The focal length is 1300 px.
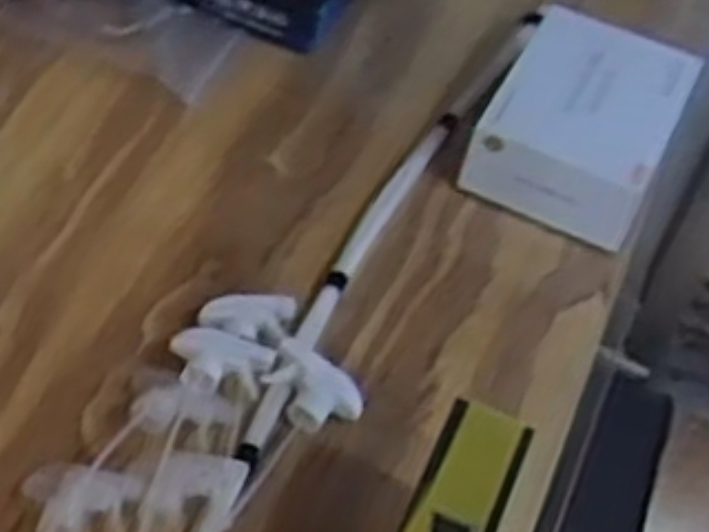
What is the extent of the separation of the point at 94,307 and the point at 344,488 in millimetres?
277

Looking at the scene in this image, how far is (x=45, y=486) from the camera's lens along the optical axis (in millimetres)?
995

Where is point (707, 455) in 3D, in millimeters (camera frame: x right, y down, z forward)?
(558, 300, 2109)

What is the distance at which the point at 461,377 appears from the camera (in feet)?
3.810

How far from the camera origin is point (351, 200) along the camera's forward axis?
4.248 feet

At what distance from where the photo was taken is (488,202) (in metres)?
1.301

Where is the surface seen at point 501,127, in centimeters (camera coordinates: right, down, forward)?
(14.2, -13.4, 127.1)

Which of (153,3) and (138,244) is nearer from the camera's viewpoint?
(138,244)

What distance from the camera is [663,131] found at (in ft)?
4.201

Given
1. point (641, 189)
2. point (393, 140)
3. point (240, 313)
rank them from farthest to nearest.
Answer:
point (393, 140) > point (641, 189) > point (240, 313)

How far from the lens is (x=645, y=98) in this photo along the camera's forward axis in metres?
1.308

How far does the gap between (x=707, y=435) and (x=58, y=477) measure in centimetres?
139.1

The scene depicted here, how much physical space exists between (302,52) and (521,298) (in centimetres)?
36.7

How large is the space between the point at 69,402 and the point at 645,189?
1.893 ft

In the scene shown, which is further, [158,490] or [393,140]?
[393,140]

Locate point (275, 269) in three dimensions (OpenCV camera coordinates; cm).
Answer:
(-7.4, 0.3, 122.8)

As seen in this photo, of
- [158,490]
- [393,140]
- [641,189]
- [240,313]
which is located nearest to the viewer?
[158,490]

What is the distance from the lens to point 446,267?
123.6 cm

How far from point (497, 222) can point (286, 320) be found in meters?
0.263

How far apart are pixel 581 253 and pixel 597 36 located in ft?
0.767

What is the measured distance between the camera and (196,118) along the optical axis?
1321 millimetres

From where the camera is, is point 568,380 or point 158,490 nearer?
point 158,490

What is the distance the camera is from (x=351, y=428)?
1.098 m
